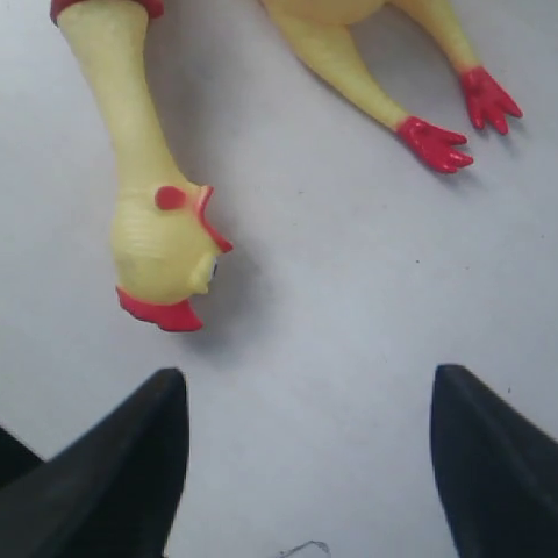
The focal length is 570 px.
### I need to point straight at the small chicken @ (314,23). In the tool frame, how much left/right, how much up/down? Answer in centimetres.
right by 0.5 cm, then up by 8.0 cm

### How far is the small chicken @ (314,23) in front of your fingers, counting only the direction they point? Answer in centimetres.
about 22.3 cm

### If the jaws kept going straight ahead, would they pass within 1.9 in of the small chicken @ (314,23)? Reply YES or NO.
NO

